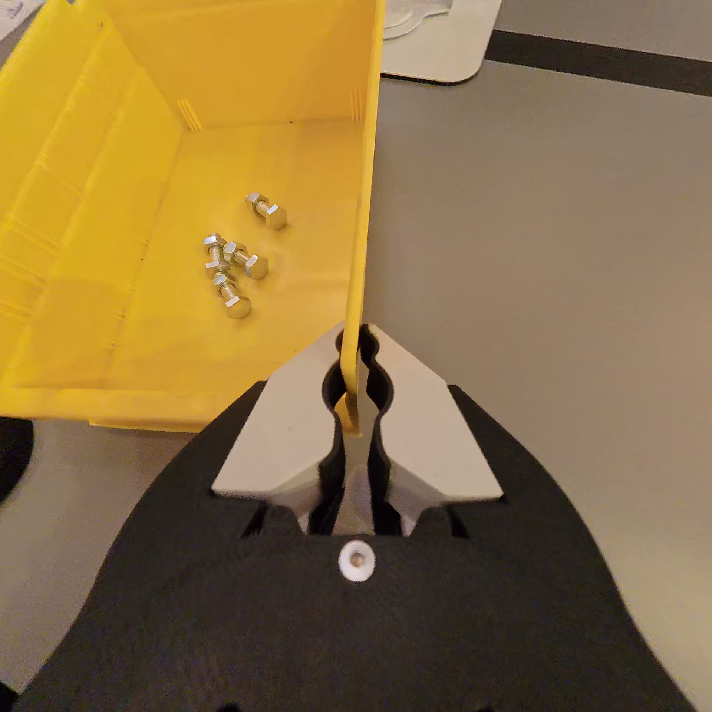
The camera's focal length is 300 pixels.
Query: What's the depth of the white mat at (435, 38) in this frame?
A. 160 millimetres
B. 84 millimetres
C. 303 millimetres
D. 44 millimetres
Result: C. 303 millimetres
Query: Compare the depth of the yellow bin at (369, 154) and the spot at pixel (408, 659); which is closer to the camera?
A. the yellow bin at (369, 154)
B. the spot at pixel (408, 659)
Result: B. the spot at pixel (408, 659)
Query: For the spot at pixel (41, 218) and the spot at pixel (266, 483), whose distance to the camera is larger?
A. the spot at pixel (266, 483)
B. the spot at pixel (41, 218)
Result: B. the spot at pixel (41, 218)
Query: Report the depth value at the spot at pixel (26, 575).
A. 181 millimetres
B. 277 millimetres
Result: A. 181 millimetres
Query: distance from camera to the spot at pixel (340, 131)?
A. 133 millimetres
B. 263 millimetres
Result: B. 263 millimetres
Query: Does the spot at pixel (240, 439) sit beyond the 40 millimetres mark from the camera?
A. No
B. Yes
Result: B. Yes
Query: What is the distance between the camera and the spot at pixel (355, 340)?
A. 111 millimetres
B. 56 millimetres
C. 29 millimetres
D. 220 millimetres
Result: A. 111 millimetres
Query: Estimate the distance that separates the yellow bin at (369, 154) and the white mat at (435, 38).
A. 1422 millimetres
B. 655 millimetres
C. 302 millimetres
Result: C. 302 millimetres
